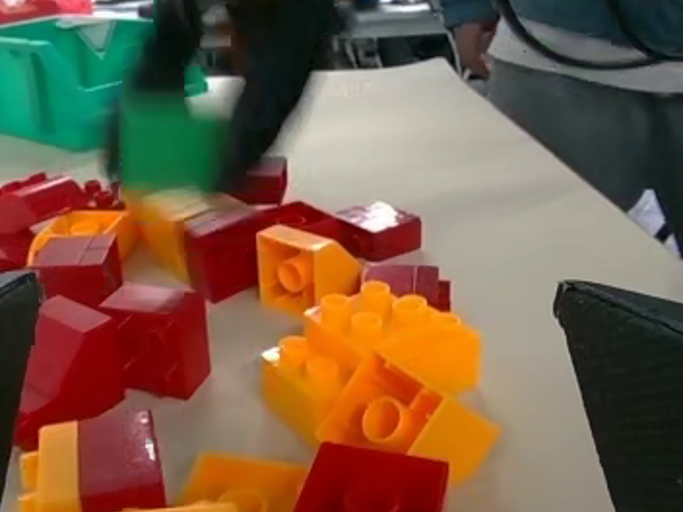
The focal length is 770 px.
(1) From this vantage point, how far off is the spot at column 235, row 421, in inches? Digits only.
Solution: 9.7
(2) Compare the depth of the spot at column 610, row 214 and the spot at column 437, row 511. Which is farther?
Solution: spot at column 610, row 214
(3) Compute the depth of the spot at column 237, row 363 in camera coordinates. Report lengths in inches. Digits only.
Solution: 10.9
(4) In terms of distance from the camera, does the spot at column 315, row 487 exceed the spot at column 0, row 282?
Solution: Yes.
